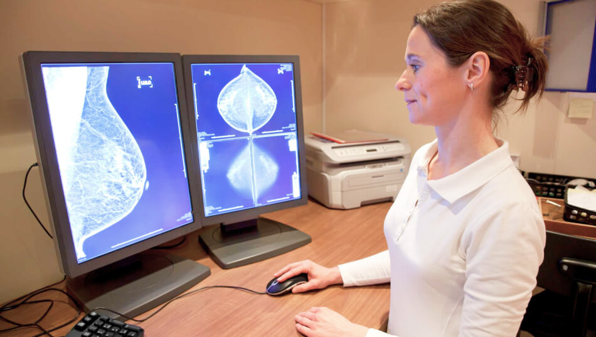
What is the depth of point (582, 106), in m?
1.524
